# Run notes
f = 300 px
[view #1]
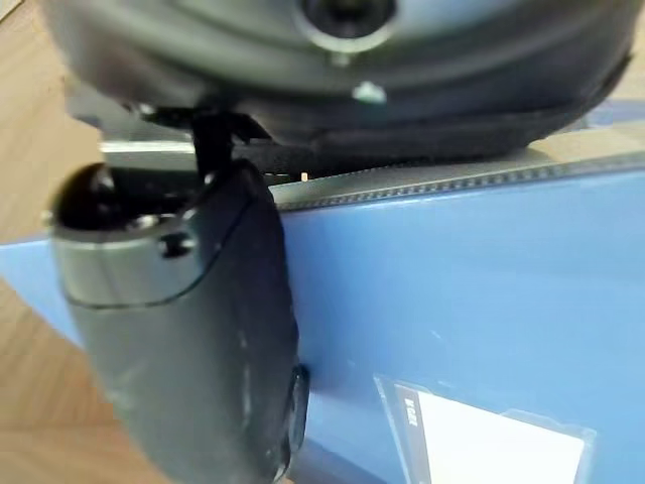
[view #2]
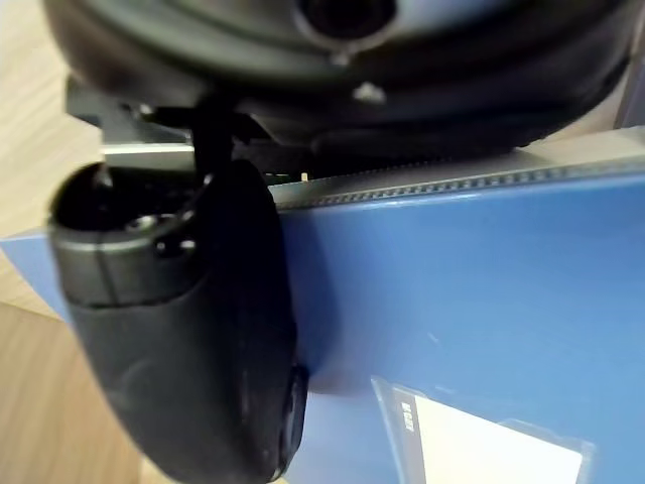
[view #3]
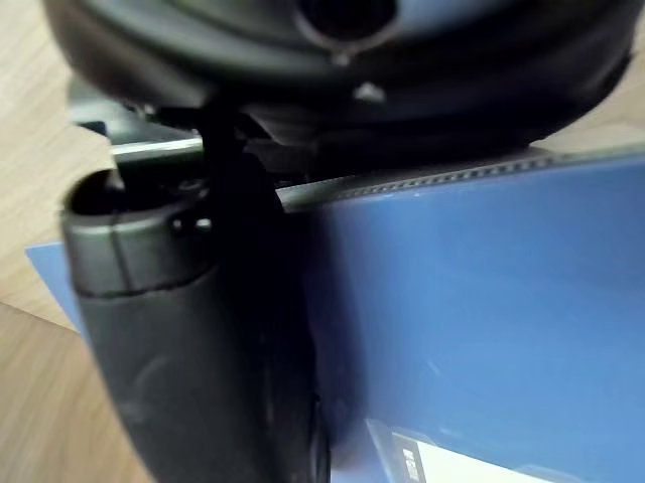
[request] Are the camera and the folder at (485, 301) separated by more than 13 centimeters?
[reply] no
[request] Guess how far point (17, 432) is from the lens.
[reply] 21.4 centimeters
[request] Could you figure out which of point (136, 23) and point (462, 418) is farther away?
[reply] point (462, 418)
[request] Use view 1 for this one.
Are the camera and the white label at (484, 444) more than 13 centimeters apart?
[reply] no
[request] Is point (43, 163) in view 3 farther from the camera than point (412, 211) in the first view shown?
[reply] yes
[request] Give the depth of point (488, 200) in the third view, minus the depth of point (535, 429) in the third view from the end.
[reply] -2.1 centimeters
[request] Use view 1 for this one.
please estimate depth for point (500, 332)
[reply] 6.7 centimeters
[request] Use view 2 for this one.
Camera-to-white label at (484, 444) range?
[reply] 9.2 centimeters
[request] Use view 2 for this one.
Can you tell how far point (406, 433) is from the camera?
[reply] 10.2 centimeters
